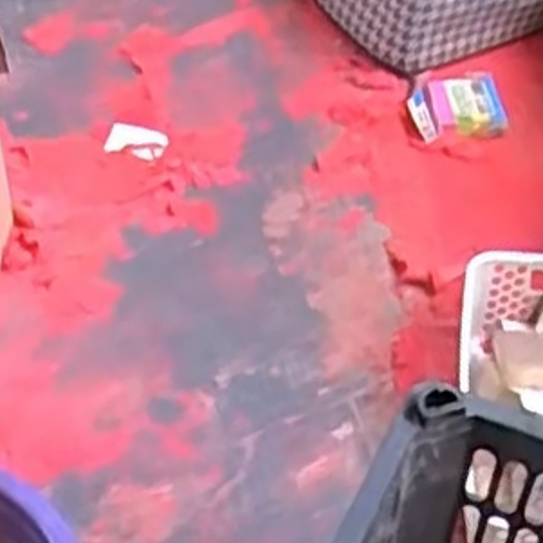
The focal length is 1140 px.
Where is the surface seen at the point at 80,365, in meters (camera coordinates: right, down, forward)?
(-0.174, 0.086, 1.063)

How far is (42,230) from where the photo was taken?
1187mm

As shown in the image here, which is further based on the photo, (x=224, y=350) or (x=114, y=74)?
(x=114, y=74)

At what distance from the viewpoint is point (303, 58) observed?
1.42 metres

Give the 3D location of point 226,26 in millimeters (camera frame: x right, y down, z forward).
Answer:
(-57, -314, 1477)

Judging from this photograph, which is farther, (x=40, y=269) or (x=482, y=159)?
(x=482, y=159)

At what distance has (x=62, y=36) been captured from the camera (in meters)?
1.49

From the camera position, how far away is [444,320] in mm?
1104

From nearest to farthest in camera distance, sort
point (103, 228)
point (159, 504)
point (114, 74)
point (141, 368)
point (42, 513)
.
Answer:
point (42, 513), point (159, 504), point (141, 368), point (103, 228), point (114, 74)

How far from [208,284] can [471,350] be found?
0.882ft

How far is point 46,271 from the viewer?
1.14m

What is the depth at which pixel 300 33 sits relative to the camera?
1.47 metres

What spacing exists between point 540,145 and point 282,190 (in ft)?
1.06

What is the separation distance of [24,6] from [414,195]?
590 millimetres

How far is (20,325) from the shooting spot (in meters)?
1.09

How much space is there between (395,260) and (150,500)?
0.36m

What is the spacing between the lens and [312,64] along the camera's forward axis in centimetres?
141.0

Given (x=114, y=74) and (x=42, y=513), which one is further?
(x=114, y=74)

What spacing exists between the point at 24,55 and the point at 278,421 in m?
0.65

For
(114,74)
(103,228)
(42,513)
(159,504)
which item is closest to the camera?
(42,513)

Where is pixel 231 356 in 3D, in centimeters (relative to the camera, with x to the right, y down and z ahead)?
(-3.6, 7.9, 107.0)

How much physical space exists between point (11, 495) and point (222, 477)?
0.696 feet

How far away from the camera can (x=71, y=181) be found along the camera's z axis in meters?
1.26
